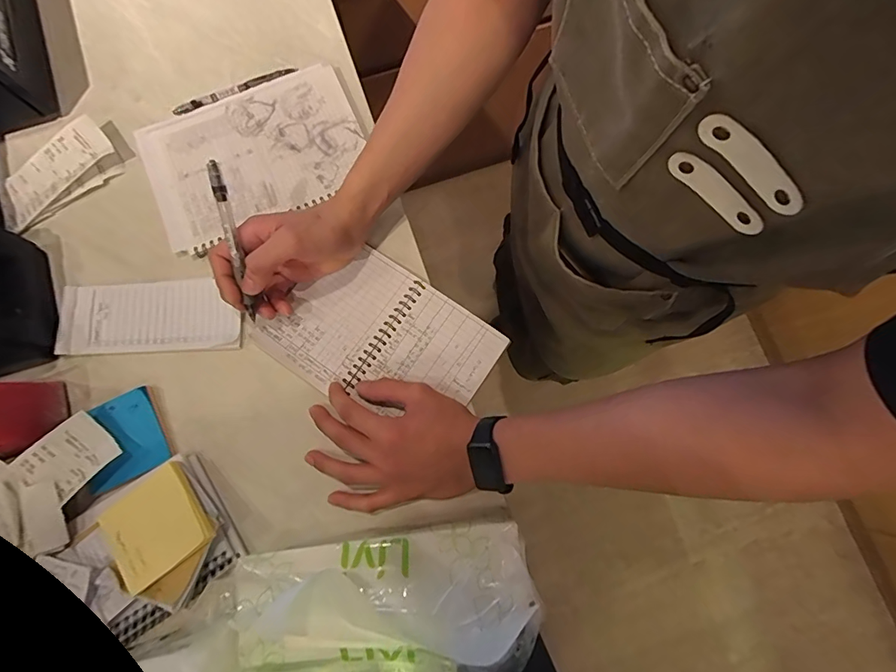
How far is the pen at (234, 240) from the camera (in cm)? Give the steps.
Opposite edges: (211, 159), (254, 321)
Actual span across the view ≈ 14.4 cm
Span in the image = √((254 − 211)² + (321 − 159)²) = 168 px
Focal length ≈ 440 px
Depth = focal length × actual span / span in the image = 440 × 14.4 / 168 = 37.7 cm
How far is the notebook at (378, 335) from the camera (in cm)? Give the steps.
Opposite edges: (297, 289), (467, 404)
Actual span across the view ≈ 20.0 cm
Span in the image = √((467 − 297)² + (404 − 289)²) = 205 px
Depth = focal length × actual span / span in the image = 440 × 20.0 / 205 = 42.9 cm
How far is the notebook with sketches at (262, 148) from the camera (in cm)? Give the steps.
Opposite edges: (155, 199), (358, 120)
Actual span across the view ≈ 22.9 cm
Span in the image = √((358 − 155)² + (199 − 120)²) = 218 px
Depth = focal length × actual span / span in the image = 440 × 22.9 / 218 = 46.2 cm
